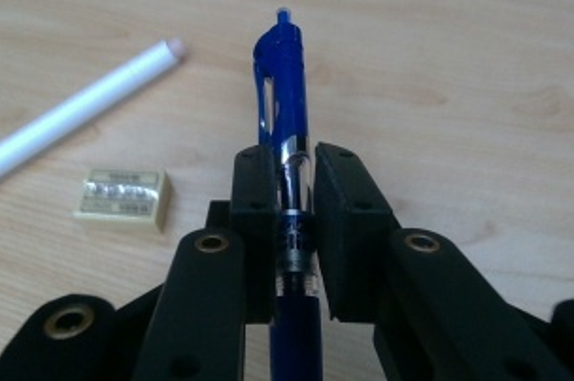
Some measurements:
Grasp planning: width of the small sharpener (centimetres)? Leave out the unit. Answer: 2.2
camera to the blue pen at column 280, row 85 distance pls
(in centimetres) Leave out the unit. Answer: 11.7
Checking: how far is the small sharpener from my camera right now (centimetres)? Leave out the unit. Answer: 15.4
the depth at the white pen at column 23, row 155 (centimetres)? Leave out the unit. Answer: 17.4
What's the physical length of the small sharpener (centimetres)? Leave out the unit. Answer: 3.3
